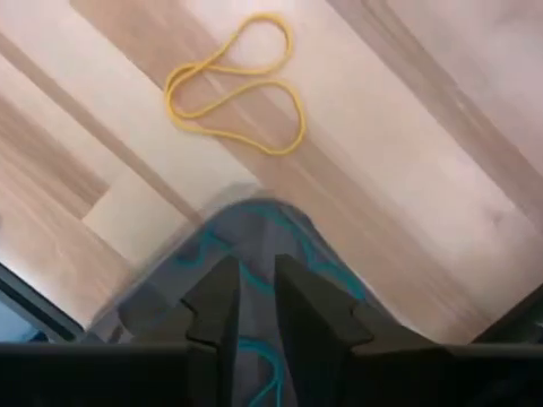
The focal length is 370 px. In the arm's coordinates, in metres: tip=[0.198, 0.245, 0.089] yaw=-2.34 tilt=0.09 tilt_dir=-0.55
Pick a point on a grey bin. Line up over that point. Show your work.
Grey bin: pixel (253, 244)
Where the gripper would land: (245, 189)
Gap right in the picture ≈ 0.005 m
Gap up in the picture ≈ -0.033 m
Picture right, in the arm's axes = (cos(yaw), sin(yaw)) = (cos(-2.34), sin(-2.34)) = (-0.696, -0.718)
Picture up, in the arm's axes = (-sin(yaw), cos(yaw)) = (0.718, -0.696)
Move = gap right × picture right + gap up × picture up = 0.005 × (-0.696, -0.718) + (-0.033) × (0.718, -0.696) = (-0.027, 0.019) m
New position = tip + move = (0.198, 0.245) + (-0.027, 0.019) = (0.171, 0.264) m
Distance to move = √((-0.027)² + 0.019²) = 0.033 m
Lined up before moving (within 0.02 m)? 0.033 ≥ 0.02, so no
